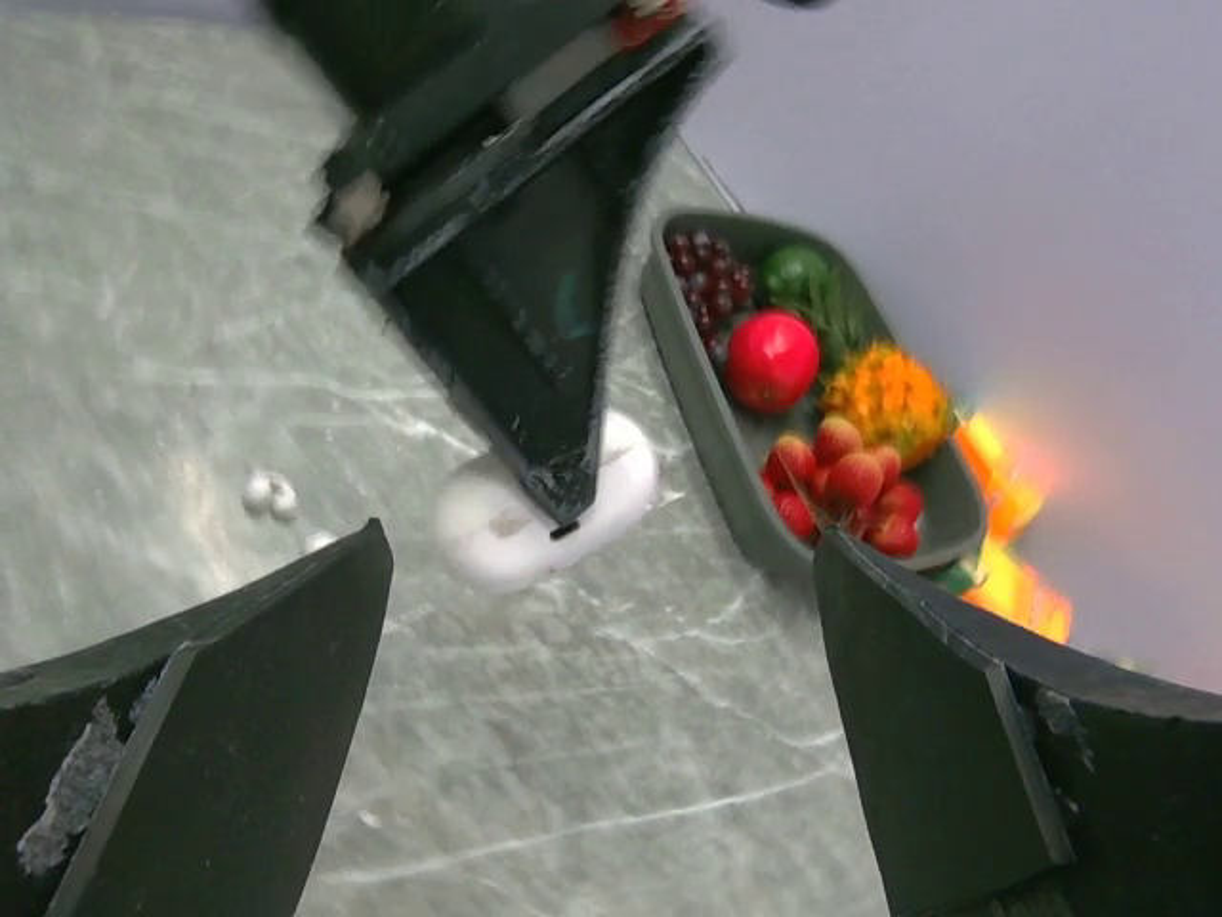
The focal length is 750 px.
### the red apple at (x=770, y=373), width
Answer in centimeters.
From the image, the width of the red apple at (x=770, y=373) is estimated at 7.7 centimeters.

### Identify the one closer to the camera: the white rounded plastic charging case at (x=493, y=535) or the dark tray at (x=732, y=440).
In the depth comparison of the white rounded plastic charging case at (x=493, y=535) and the dark tray at (x=732, y=440), the closer one is the white rounded plastic charging case.

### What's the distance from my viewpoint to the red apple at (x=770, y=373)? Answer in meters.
In this image, the depth of the red apple at (x=770, y=373) is roughly 0.603 meters.

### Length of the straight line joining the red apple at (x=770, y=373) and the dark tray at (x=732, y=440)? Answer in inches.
The 3D distance between the red apple at (x=770, y=373) and the dark tray at (x=732, y=440) comes to 3.6 inches.

